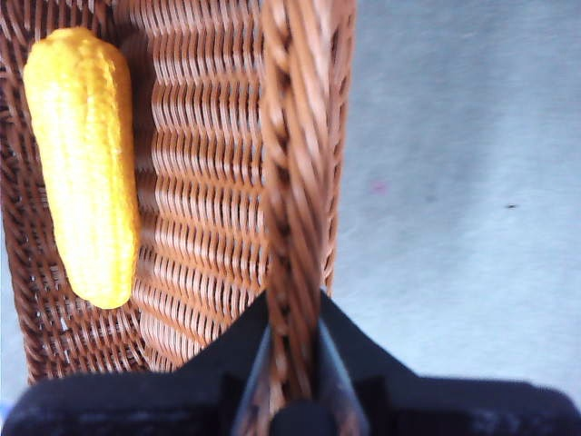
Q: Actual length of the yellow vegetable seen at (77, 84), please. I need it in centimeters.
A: 14.2 cm.
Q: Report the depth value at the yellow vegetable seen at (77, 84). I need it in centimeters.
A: 18.9 cm.
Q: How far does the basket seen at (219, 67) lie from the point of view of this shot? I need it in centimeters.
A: 17.8 cm.
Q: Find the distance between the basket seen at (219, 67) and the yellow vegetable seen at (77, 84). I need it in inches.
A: 2.7 in.
